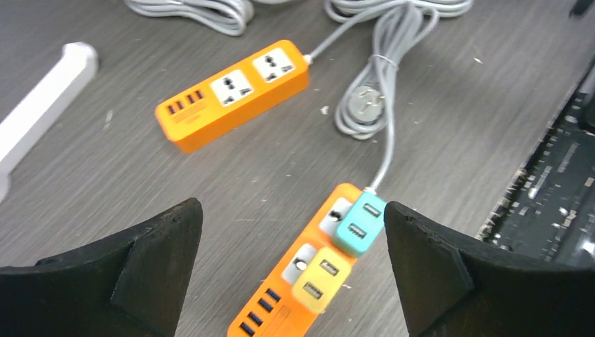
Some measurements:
Give the orange power strip's coordinates in the camera frame, in meters, with axes x right, y down, z forward.
[-0.013, 0.096, 0.232]

